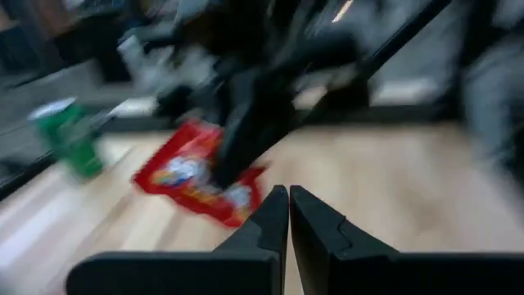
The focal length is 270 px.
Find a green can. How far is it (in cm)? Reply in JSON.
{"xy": [62, 122], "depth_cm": 39.2}
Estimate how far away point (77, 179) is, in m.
0.45
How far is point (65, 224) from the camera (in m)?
0.36
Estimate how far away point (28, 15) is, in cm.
363.6
